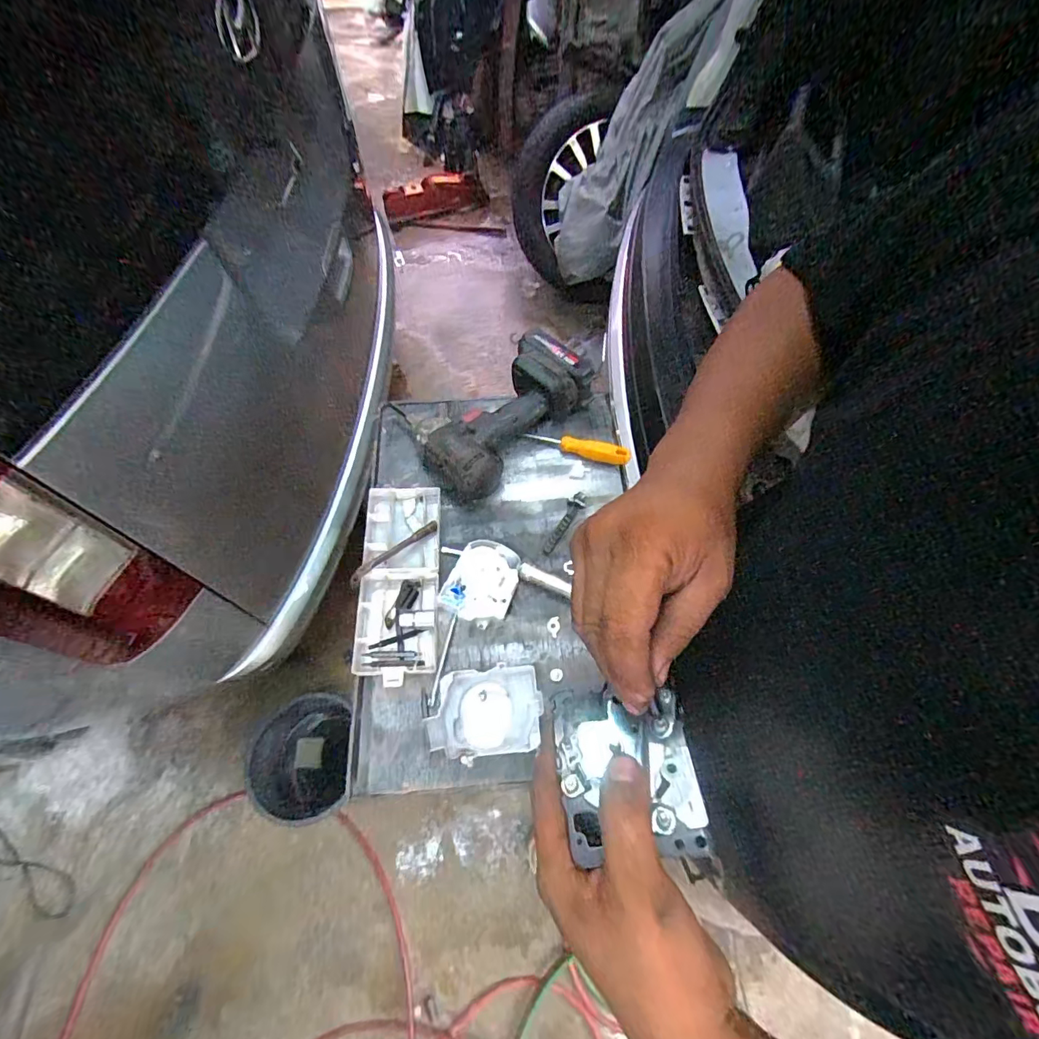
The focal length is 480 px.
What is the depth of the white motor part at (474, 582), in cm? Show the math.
Edge pixels: (498, 543), (466, 621)
Actual span across the line of sight ≈ 9.5 cm
Apparent span = sqrt((498 - 466)^2 + (621 - 543)^2) = 84 px
Depth = focal length * actual span / apparent span = 480 * 9.5 / 84 = 54.3 cm
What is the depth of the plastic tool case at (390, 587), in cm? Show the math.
Edge pixels: (400, 487), (392, 687)
Actual span across the line of sight ≈ 22.9 cm
Apparent span = sqrt((400 - 392)^2 + (687 - 487)^2) = 200 px
Depth = focal length * actual span / apparent span = 480 * 22.9 / 200 = 55.0 cm
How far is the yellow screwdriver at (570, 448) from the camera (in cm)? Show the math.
Edge pixels: (523, 437), (630, 458)
Actual span across the line of sight ≈ 14.2 cm
Apparent span = sqrt((630 - 523)^2 + (458 - 437)^2) = 109 px
Depth = focal length * actual span / apparent span = 480 * 14.2 / 109 = 62.5 cm
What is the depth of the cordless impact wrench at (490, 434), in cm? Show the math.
Edge pixels: (575, 353), (444, 491)
Actual span across the line of sight ≈ 24.3 cm
Apparent span = sqrt((575 - 444)^2 + (491 - 353)^2) = 190 px
Depth = focal length * actual span / apparent span = 480 * 24.3 / 190 = 61.4 cm
